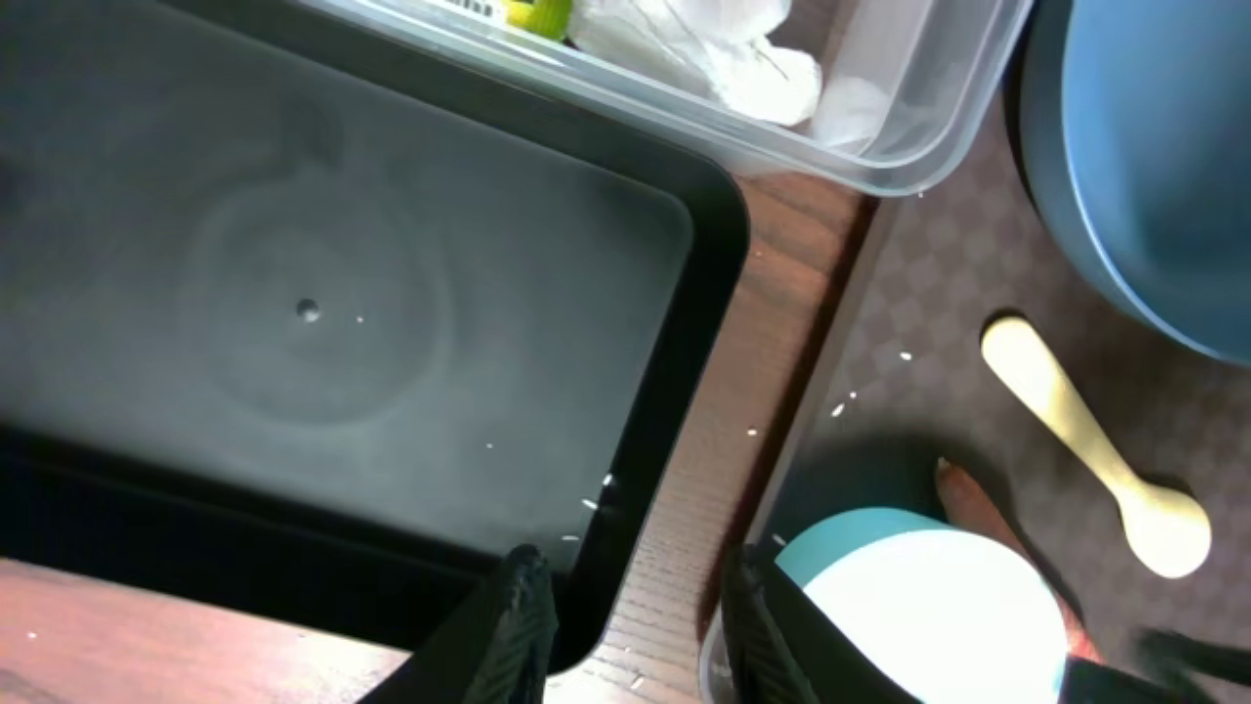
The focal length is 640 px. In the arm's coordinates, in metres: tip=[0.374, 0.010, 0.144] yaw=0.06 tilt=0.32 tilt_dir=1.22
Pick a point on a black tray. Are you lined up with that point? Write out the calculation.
Black tray: pixel (284, 466)
Going straight down, the gripper lands at: (576, 376)
Offset right in the picture ≈ -0.110 m
Offset up in the picture ≈ -0.033 m
Picture right, in the arm's axes = (cos(yaw), sin(yaw)) = (cos(0.06), sin(0.06)) = (0.998, 0.060)
Picture up, in the arm's axes = (-sin(yaw), cos(yaw)) = (-0.060, 0.998)
Move = offset right × picture right + offset up × picture up = -0.110 × (0.998, 0.060) + (-0.033) × (-0.060, 0.998) = (-0.108, -0.040) m
New position = tip + move = (0.374, 0.010) + (-0.108, -0.040) = (0.266, -0.030) m
Distance to move = √((-0.108)² + (-0.040)²) = 0.115 m
Lined up (within 0.02 m)? 0.115 ≥ 0.02, so no
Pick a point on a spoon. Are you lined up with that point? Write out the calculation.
Spoon: pixel (1165, 521)
Going straight down, the gripper lands at: (576, 376)
Offset right in the picture ≈ 0.256 m
Offset up in the picture ≈ -0.066 m
Picture right, in the arm's axes = (cos(yaw), sin(yaw)) = (cos(0.06), sin(0.06)) = (0.998, 0.060)
Picture up, in the arm's axes = (-sin(yaw), cos(yaw)) = (-0.060, 0.998)
Move = offset right × picture right + offset up × picture up = 0.256 × (0.998, 0.060) + (-0.066) × (-0.060, 0.998) = (0.259, -0.051) m
New position = tip + move = (0.374, 0.010) + (0.259, -0.051) = (0.633, -0.041) m
Distance to move = √(0.259² + (-0.051)²) = 0.264 m
Lined up (within 0.02 m)? 0.264 ≥ 0.02, so no
